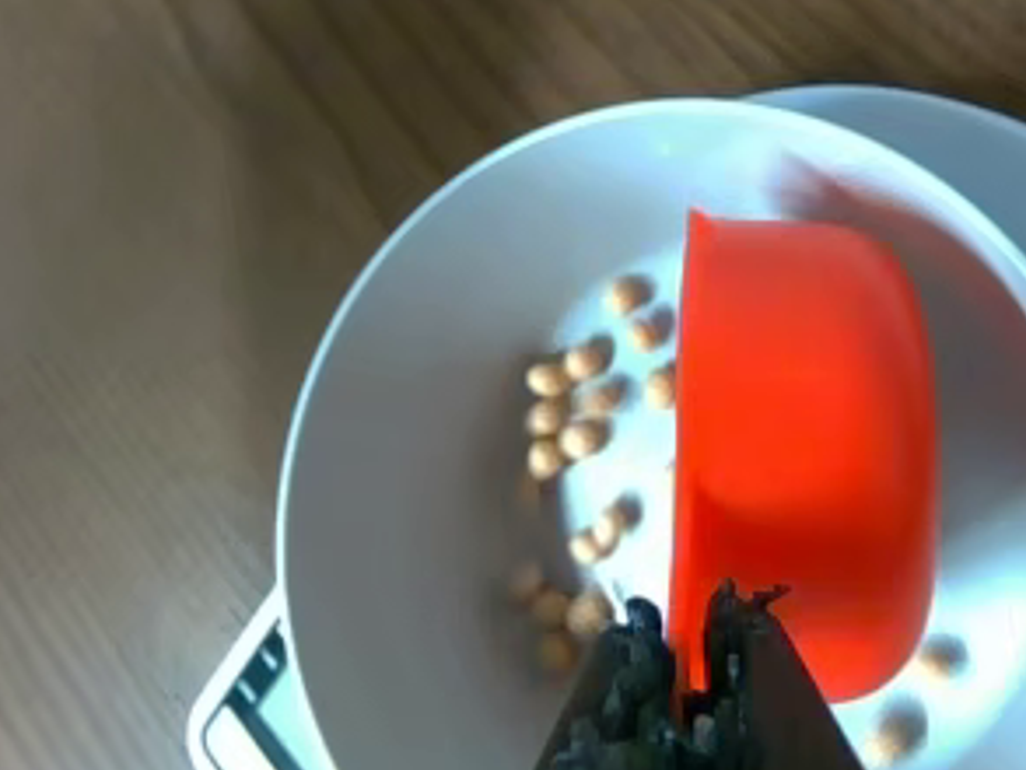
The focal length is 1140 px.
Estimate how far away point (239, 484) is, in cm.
27.7
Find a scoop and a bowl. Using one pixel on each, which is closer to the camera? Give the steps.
Scoop: pixel (803, 365), depth ≈ 12.7 cm
Bowl: pixel (414, 519), depth ≈ 18.7 cm
Compare the depths: 12.7 < 18.7
Answer: scoop
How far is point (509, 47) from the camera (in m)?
0.26
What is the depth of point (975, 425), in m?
0.17
